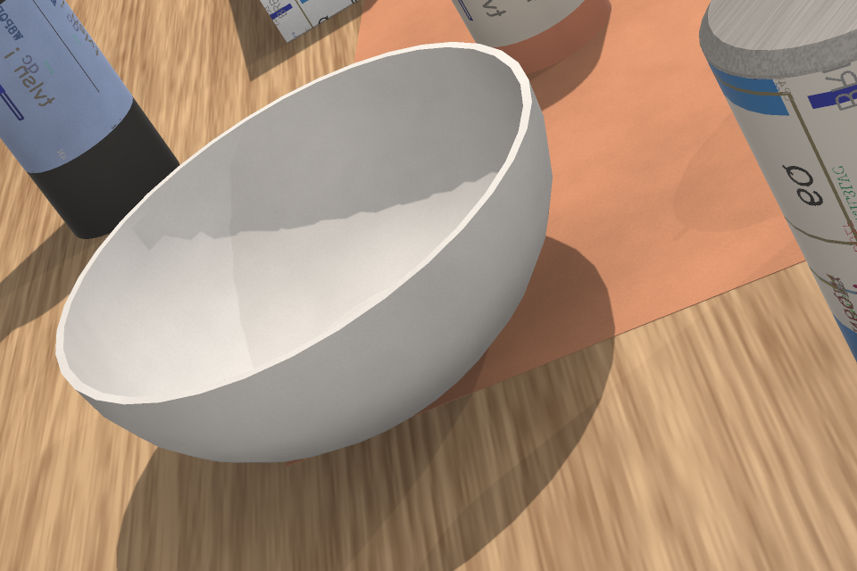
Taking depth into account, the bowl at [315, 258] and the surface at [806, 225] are 0.251 m apart.
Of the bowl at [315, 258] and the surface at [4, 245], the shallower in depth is the bowl at [315, 258].
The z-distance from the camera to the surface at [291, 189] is 0.634 m.
